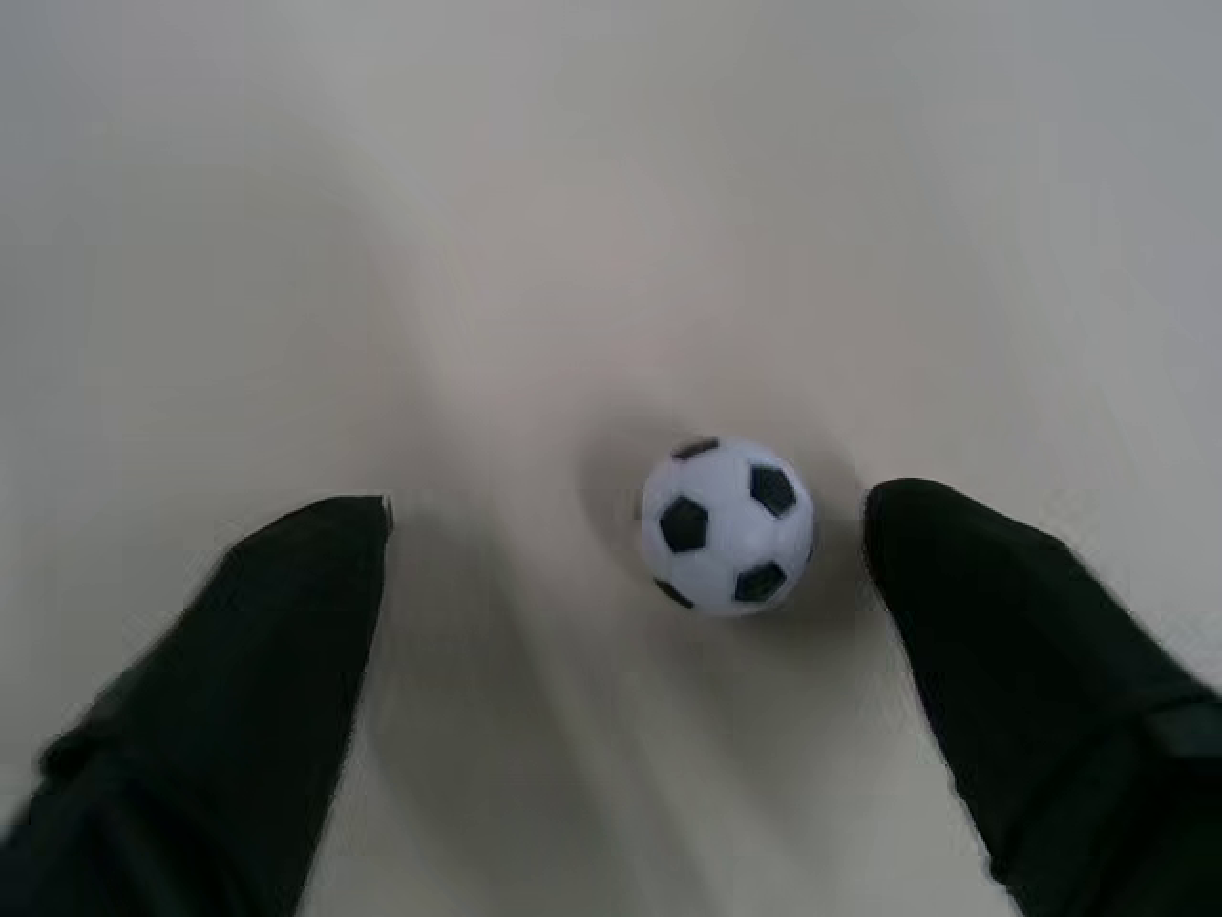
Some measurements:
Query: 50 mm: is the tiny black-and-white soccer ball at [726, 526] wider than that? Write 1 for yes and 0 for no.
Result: 0
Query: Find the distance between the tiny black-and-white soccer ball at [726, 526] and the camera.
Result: 8.8 cm
